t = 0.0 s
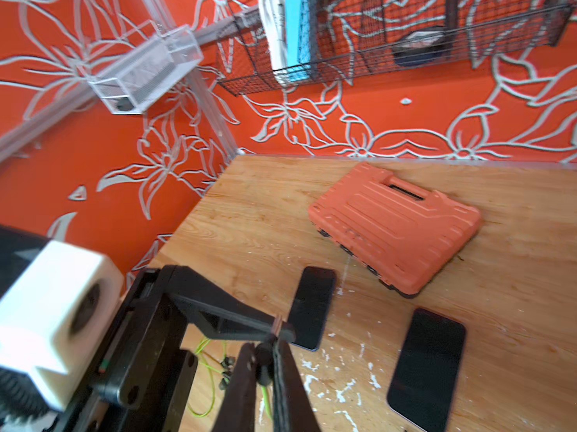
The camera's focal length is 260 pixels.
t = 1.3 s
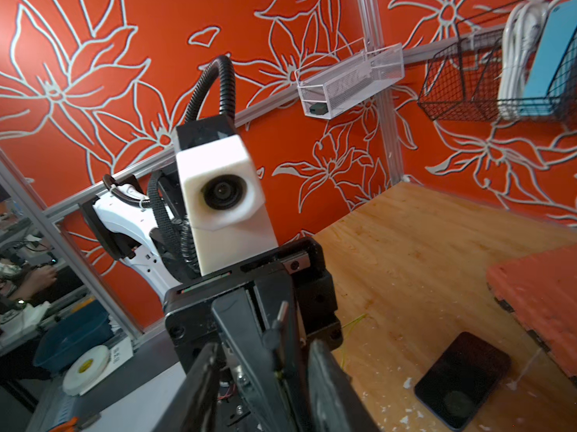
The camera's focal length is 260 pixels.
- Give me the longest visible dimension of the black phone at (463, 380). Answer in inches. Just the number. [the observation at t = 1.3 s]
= 5.8
